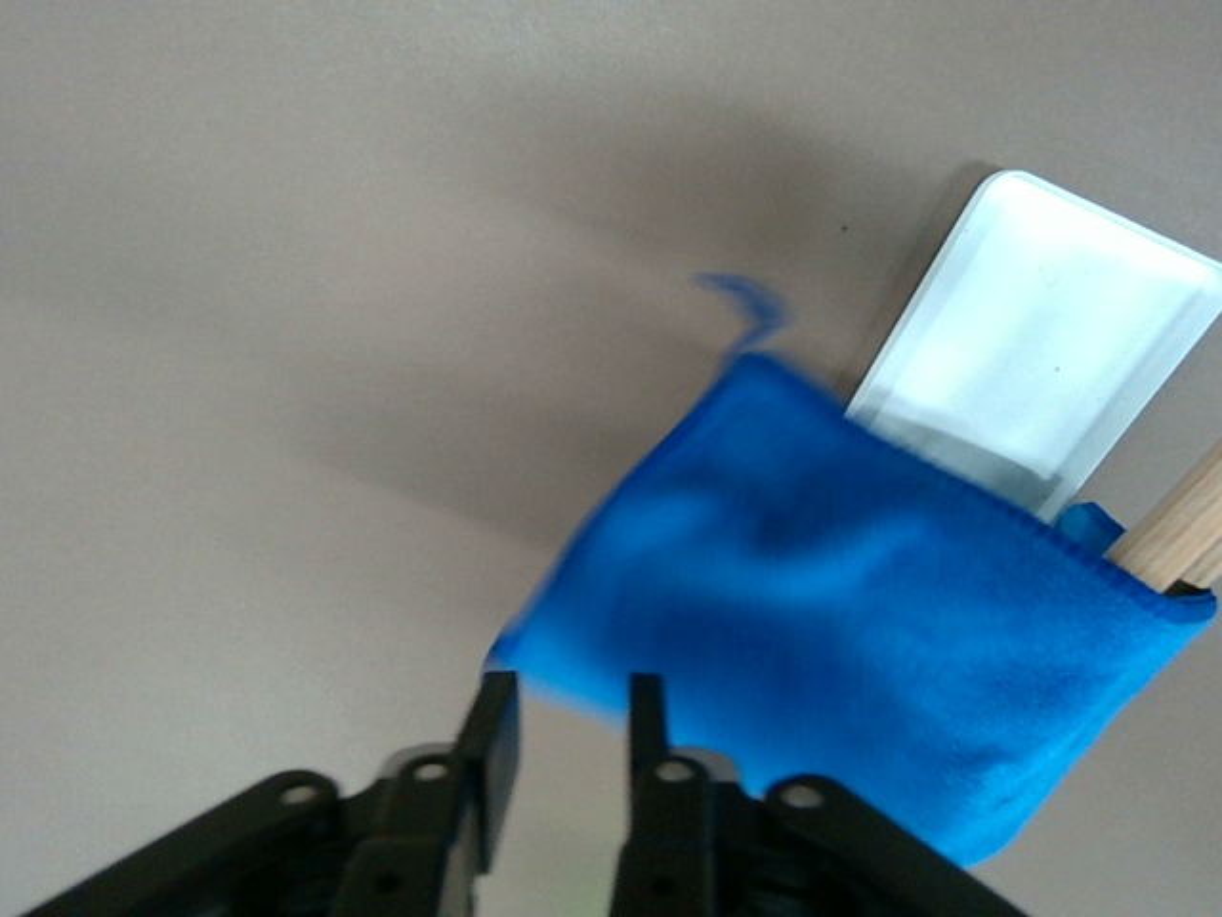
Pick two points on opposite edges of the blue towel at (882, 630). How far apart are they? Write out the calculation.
Actual span: about 18.5 cm
Edges: (608, 499), (1098, 733)
Span in pixels = sqrt((1098 - 608)^2 + (733 - 499)^2) = 543 px
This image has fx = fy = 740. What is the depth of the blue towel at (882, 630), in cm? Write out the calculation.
Depth = focal length * actual span / span in pixels = 740 * 18.5 / 543 = 25.2 cm
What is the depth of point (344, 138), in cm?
26.6
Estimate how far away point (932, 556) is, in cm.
25.3
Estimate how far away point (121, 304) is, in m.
0.296
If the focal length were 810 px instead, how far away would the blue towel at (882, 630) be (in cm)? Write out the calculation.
Depth = focal length * actual span / span in pixels = 810 * 18.5 / 543 = 27.6 cm
